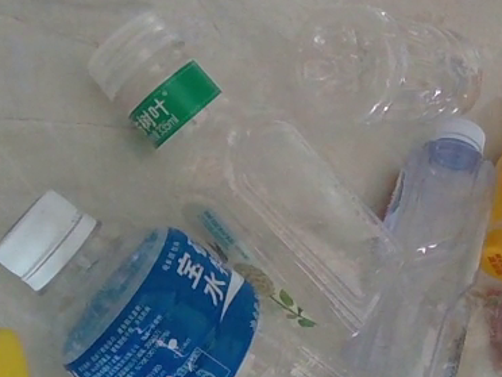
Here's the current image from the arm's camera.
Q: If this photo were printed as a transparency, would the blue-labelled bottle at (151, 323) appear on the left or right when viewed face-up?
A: left
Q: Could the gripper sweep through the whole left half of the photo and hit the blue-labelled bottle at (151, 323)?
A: yes
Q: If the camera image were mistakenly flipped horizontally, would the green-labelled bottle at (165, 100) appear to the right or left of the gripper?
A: right
